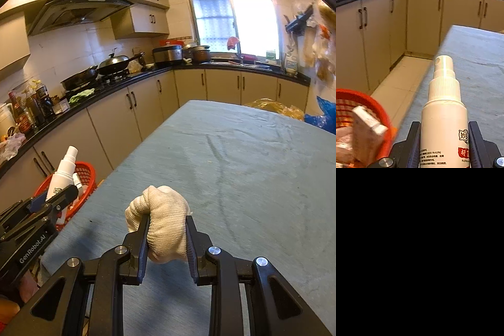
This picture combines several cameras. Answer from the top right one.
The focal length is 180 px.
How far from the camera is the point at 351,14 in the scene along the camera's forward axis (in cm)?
96.0

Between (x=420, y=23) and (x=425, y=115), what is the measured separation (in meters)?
1.77

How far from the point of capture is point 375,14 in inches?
48.12

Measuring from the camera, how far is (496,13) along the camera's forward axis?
1.48 metres

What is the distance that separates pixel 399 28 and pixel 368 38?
54.2 cm

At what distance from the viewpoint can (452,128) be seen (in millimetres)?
101

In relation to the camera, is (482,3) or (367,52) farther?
(482,3)

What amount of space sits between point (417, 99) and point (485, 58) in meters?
0.23

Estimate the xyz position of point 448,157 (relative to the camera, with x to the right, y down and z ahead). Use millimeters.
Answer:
(14, 39, 92)

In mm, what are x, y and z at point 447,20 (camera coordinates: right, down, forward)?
(253, -604, 1665)

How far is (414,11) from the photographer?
1.71 metres

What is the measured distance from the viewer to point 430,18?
1707 millimetres

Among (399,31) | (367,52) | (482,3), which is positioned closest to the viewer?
(367,52)

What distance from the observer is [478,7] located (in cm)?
151.1

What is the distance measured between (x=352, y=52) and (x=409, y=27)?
35.41 inches

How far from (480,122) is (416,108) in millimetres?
96

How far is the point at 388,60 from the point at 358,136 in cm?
143.5

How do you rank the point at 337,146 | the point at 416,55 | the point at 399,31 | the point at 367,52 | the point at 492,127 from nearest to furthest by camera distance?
the point at 492,127 < the point at 337,146 < the point at 367,52 < the point at 399,31 < the point at 416,55

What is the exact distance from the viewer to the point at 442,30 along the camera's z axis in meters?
1.74

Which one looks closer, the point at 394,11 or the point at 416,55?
the point at 394,11

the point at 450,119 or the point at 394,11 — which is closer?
the point at 450,119

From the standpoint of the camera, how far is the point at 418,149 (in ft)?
0.34

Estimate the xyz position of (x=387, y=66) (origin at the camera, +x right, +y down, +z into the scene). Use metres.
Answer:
(-0.292, -0.159, 1.635)
